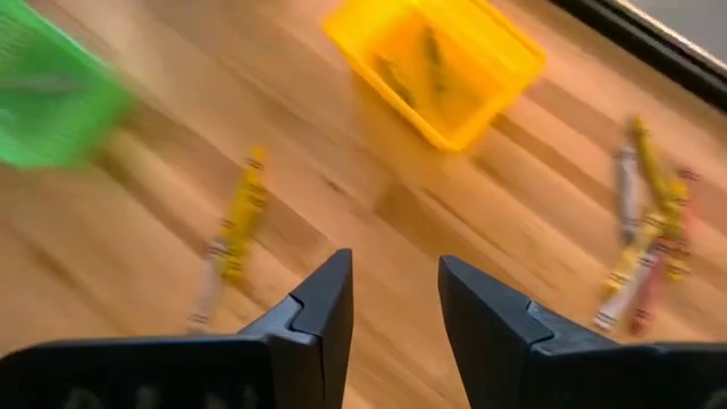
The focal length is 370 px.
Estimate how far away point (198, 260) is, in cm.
34.0
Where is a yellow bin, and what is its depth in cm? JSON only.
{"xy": [437, 51], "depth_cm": 35.5}
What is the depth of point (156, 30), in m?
0.375
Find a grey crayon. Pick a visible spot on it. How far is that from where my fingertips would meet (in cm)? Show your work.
Where the fingertips would meet: at (405, 267), depth ≈ 10.9 cm
Grey crayon: at (627, 152), depth ≈ 33.6 cm
Ahead = object depth - fingertip depth = 33.6 - 10.9 = 22.7 cm
Right of the fingertips ≈ 22.7 cm
Down from the fingertips ≈ -6.6 cm
Distance = sqrt(ahead^2 + right^2 + down^2) = sqrt(22.7^2 + 22.7^2 + (-6.6)^2) = 32.8 cm
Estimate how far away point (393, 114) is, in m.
0.353
